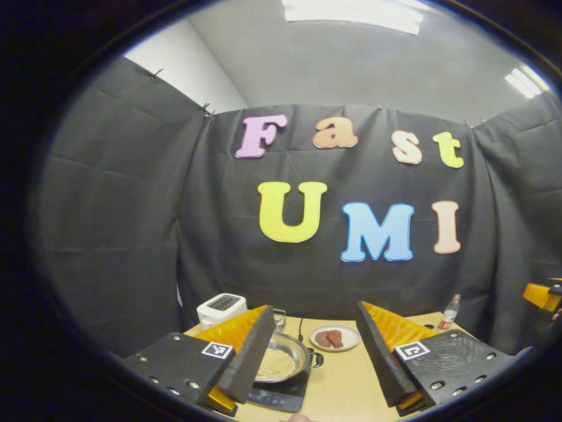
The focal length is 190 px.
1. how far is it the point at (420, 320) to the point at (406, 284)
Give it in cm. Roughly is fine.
They're about 19 centimeters apart.
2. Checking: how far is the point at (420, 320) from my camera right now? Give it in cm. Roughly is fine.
Close to 45 centimeters.
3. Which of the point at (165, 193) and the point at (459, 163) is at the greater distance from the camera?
The point at (165, 193) is the more distant one.
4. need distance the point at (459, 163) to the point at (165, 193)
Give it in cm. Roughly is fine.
Roughly 143 centimeters in a straight line.
